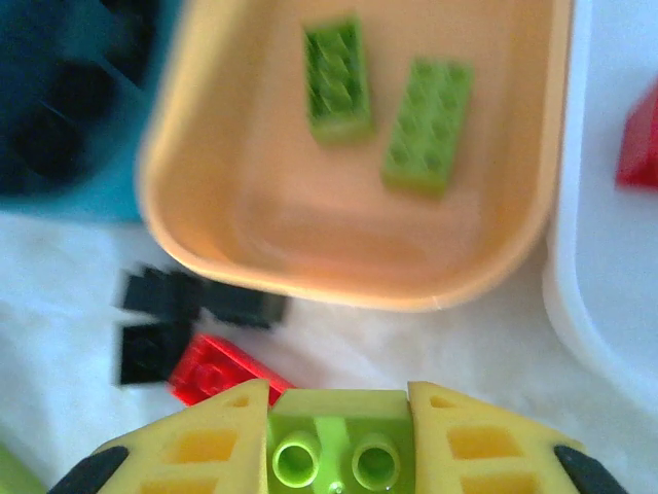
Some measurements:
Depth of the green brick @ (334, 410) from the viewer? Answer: Approximately 7.5 cm
